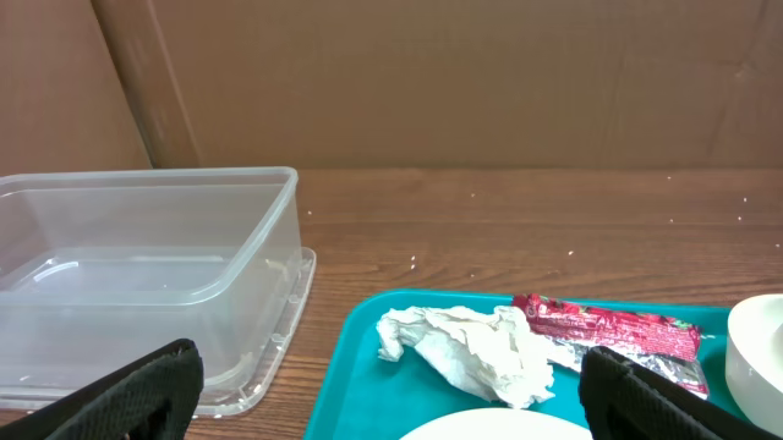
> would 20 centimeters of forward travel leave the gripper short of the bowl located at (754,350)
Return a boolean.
false
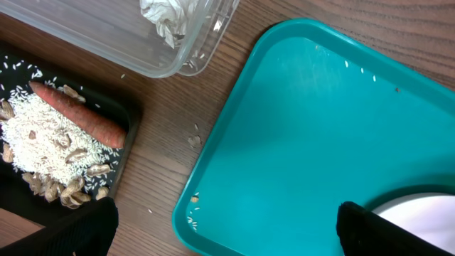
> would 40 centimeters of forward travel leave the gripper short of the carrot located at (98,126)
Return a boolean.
false
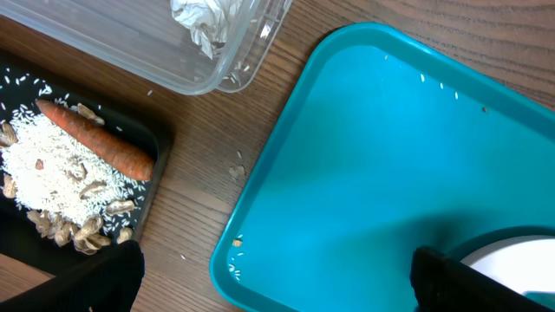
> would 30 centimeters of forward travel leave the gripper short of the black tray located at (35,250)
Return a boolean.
false
